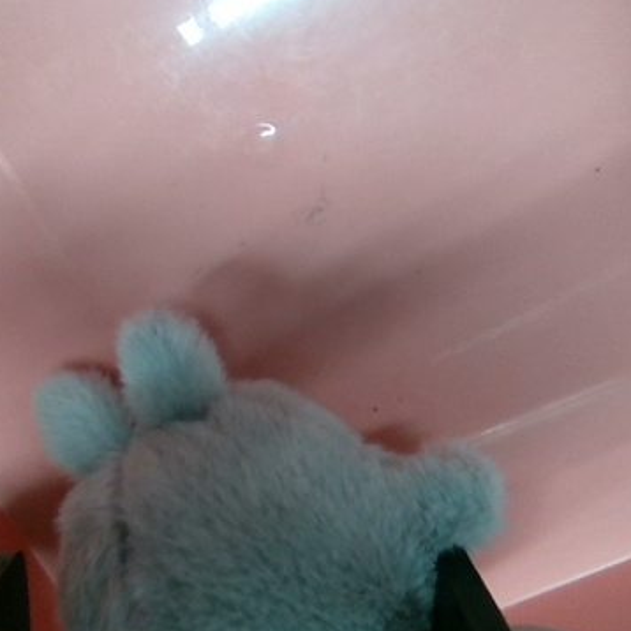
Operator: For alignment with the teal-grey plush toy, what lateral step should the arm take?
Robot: Roughly 0.010 meters right.
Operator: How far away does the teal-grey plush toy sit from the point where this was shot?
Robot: Maybe 0.130 meters.
